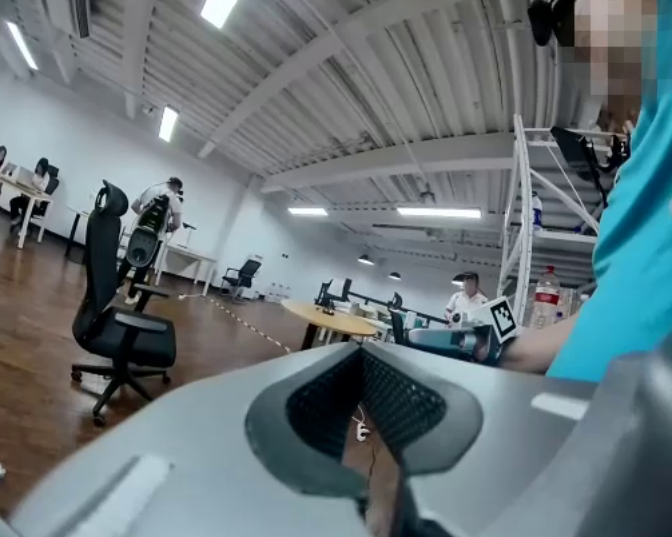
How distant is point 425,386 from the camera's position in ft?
0.218

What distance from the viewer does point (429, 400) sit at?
6.4cm

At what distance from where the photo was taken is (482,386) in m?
0.061

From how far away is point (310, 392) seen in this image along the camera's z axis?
0.075 metres

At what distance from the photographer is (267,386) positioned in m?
0.071

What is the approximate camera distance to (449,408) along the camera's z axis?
0.054 metres

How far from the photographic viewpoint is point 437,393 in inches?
2.44
